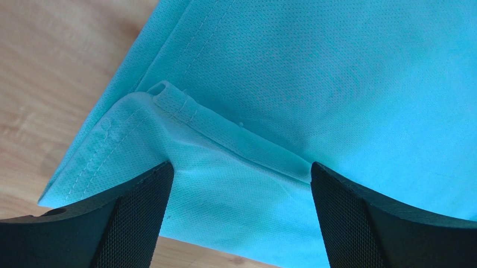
Determine the left-right offset of the cloth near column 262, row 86 from the fingertips. Measure in cm. A rough figure will do. Answer in JSON. Positive means left.
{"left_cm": -1}

fingertips to the cloth, forward component along the approach axis only in cm? A rough figure will do. Answer in JSON.
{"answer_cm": 2}

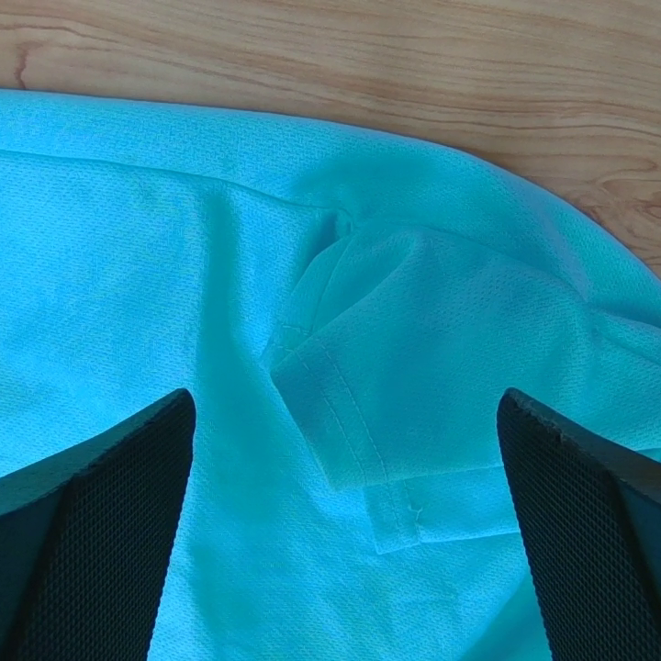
Determine the left-right offset of the cloth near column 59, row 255 from the fingertips. Measure in cm. A rough figure will do. Answer in JSON. Use signs: + is left.
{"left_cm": 10}

fingertips to the cloth, forward component along the approach axis only in cm? A rough figure will do. Answer in JSON.
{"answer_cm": 6}

